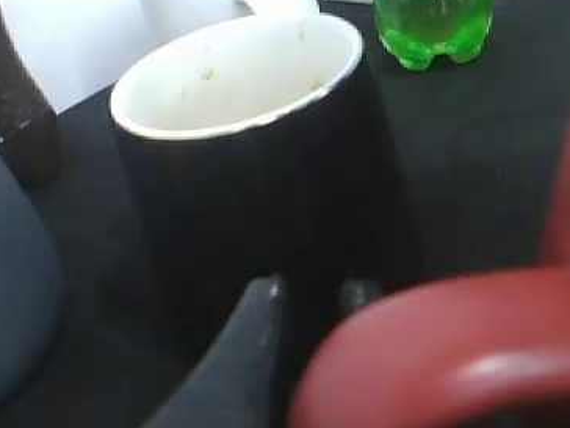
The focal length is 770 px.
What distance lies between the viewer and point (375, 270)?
0.23 metres

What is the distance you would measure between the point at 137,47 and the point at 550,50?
0.786 feet

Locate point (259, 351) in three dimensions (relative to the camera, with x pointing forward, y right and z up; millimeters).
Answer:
(90, -3, -16)

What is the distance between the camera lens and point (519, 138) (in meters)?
0.31

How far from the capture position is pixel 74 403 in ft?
0.81

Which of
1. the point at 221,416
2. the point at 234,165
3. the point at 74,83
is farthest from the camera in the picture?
the point at 74,83

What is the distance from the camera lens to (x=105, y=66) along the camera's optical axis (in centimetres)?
45.0

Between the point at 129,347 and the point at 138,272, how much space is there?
0.04 meters

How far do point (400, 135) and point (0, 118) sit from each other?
0.18 metres

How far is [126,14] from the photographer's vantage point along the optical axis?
450 millimetres

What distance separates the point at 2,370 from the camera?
0.815 feet

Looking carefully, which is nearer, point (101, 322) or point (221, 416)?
point (221, 416)

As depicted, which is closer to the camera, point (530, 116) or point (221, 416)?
point (221, 416)

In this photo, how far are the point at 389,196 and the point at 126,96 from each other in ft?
0.28

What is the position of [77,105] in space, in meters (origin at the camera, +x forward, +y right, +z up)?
(0.439, -0.119, 0.062)

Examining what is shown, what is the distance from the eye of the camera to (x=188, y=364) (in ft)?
0.81

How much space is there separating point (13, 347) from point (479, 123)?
0.658 feet

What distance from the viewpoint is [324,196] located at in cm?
21.0

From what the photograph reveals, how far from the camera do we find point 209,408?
0.259ft

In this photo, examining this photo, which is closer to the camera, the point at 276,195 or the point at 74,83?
the point at 276,195

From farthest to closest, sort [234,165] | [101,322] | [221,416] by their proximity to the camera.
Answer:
[101,322]
[234,165]
[221,416]

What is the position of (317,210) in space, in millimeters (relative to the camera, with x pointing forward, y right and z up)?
(210, 9, 1)

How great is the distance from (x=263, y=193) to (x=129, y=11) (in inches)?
11.26
